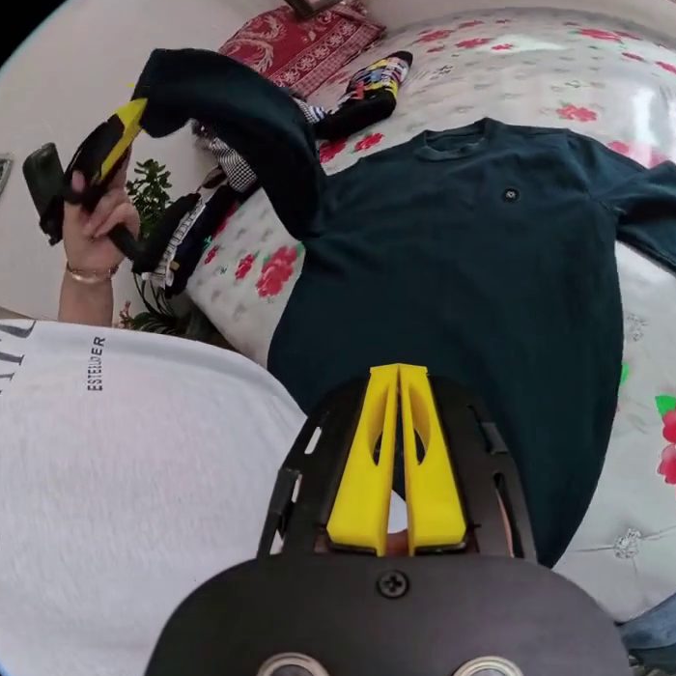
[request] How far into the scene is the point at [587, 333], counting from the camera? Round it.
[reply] Approximately 19 centimeters.
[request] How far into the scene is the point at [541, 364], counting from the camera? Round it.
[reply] Approximately 21 centimeters.
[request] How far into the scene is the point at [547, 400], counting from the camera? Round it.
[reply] Approximately 20 centimeters.
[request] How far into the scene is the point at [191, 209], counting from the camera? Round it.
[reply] Approximately 85 centimeters.
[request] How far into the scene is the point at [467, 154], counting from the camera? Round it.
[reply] Approximately 35 centimeters.
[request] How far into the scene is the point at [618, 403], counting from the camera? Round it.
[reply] Approximately 16 centimeters.
